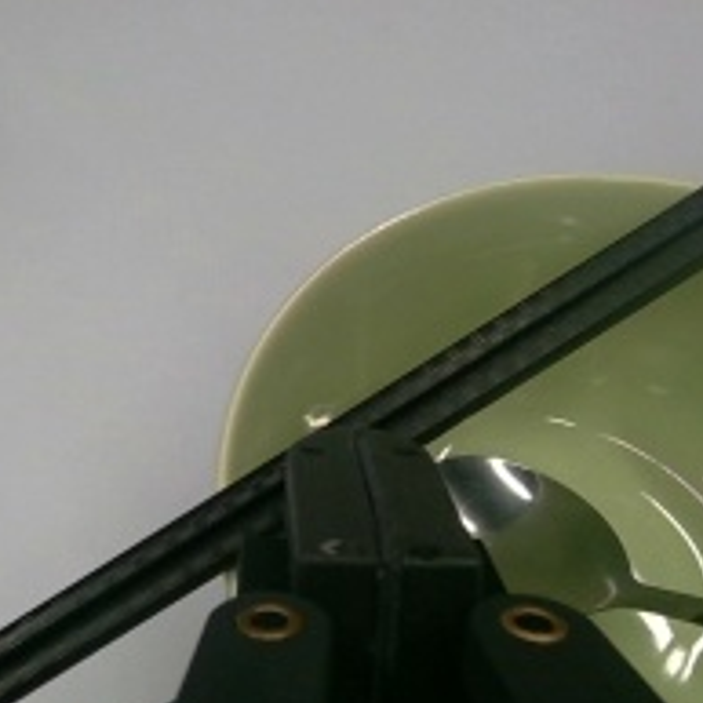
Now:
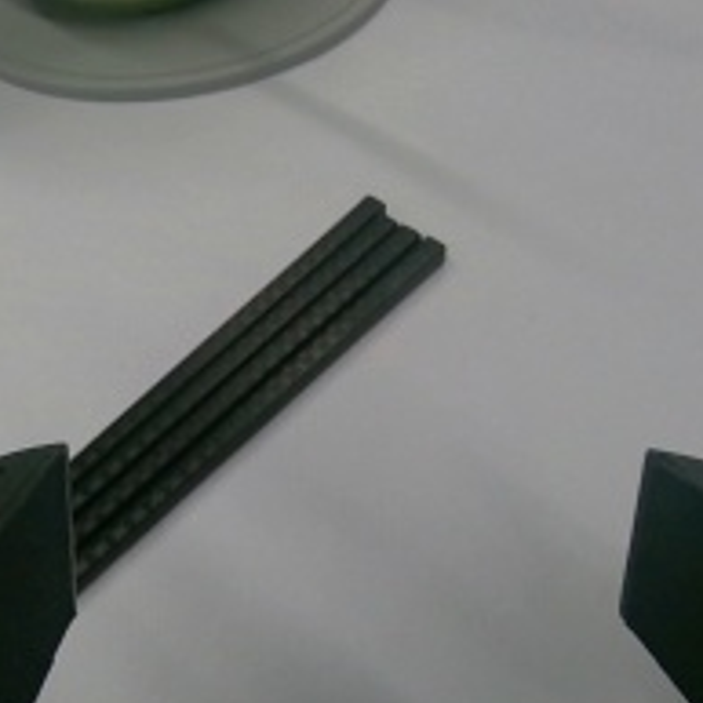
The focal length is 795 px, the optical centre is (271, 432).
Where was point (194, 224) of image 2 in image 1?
out of view
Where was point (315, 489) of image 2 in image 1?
out of view
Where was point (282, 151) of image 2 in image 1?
out of view
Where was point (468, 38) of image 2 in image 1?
out of view
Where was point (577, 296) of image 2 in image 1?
out of view
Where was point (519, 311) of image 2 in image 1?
out of view
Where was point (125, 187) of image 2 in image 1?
out of view
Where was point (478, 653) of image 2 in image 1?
out of view
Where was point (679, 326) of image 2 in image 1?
out of view
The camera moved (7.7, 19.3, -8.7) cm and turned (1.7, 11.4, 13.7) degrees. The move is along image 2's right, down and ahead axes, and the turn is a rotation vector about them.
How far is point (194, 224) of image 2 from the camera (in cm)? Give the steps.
Same point in image 1: out of view, so can't triangulate
Depth by eye ≈ 20.5 cm
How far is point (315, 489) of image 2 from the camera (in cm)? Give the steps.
Same point in image 1: out of view, so can't triangulate
Depth by eye ≈ 16.2 cm
